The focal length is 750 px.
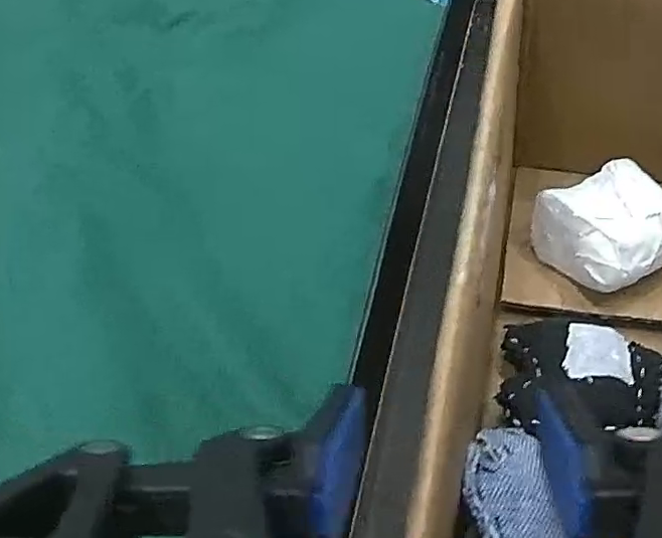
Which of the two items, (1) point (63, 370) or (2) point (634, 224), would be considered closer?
(2) point (634, 224)

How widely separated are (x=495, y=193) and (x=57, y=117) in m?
0.288

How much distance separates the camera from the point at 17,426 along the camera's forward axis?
283mm

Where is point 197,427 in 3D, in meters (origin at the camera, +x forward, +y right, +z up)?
(0.270, -0.050, -0.058)

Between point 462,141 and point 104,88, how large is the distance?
21.0 centimetres

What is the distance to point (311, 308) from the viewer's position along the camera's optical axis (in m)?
0.295

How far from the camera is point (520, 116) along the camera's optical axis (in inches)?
10.86

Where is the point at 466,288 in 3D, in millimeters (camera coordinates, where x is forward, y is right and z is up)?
(161, 29, -4)

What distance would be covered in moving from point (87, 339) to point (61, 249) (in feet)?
0.181

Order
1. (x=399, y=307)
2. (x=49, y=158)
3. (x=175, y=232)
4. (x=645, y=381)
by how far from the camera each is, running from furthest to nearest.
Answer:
(x=49, y=158)
(x=175, y=232)
(x=399, y=307)
(x=645, y=381)

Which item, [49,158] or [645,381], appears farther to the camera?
[49,158]

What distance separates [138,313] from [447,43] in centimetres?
18.7

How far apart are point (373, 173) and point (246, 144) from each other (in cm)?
6.7

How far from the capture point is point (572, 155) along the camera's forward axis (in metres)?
0.284

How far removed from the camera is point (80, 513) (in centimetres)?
8.2

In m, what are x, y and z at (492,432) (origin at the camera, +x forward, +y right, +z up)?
(0.203, 0.044, -0.046)

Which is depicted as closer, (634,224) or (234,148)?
(634,224)

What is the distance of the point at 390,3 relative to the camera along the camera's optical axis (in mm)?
410

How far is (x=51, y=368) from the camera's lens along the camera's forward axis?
0.297 meters

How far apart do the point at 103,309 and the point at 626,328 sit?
21.0 cm

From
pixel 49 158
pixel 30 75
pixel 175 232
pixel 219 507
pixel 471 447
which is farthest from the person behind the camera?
pixel 30 75

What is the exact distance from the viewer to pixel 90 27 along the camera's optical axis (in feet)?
1.465

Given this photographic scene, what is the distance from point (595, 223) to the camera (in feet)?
0.777
